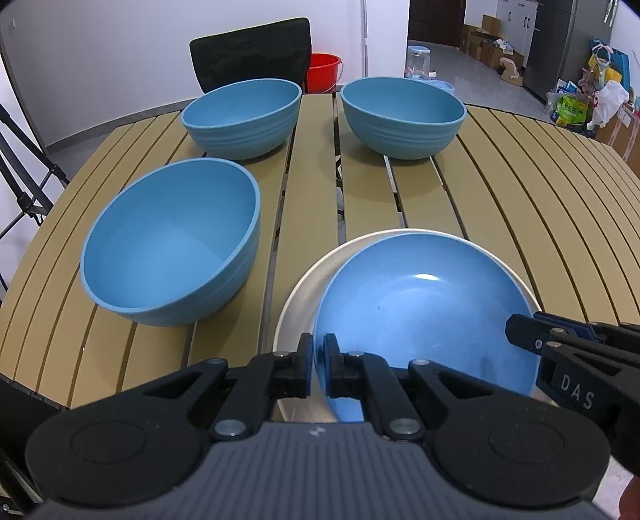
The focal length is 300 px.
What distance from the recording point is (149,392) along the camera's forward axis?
69 millimetres

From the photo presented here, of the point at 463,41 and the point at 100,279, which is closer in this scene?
the point at 100,279

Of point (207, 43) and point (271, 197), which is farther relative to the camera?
point (207, 43)

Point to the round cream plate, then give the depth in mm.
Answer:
(304, 296), 203 mm

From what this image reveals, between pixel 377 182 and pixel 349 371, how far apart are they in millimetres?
256

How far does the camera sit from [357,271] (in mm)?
191

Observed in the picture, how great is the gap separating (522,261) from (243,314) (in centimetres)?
26.6

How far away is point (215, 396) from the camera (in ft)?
0.26

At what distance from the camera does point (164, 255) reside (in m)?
0.25

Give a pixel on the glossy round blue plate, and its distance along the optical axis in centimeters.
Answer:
(424, 316), 19.8 centimeters

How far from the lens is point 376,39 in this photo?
1.22 metres

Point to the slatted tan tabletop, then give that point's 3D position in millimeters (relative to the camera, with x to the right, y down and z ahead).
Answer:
[500, 192], at (215, -89, 301)

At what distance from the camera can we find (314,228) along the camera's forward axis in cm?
27.6

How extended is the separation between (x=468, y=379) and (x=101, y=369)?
0.875ft

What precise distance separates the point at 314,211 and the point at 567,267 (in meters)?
0.28

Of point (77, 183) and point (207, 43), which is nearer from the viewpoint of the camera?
point (77, 183)

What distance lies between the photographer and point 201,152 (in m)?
0.37

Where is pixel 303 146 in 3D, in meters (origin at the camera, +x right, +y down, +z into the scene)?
(-0.022, -0.156, 0.363)

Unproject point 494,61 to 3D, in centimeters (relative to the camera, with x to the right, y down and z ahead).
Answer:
(188.3, -223.4, 223.7)

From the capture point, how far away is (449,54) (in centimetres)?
252.7
